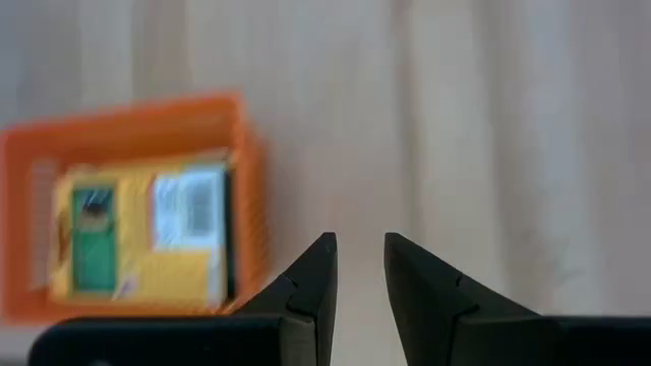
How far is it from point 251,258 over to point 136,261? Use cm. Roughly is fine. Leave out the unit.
7
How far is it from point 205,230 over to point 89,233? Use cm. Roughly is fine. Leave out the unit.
8
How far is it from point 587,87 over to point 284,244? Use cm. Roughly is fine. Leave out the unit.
19
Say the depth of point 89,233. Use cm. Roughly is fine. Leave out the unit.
19
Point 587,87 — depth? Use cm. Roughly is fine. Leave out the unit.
18
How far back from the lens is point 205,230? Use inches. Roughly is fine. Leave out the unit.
7
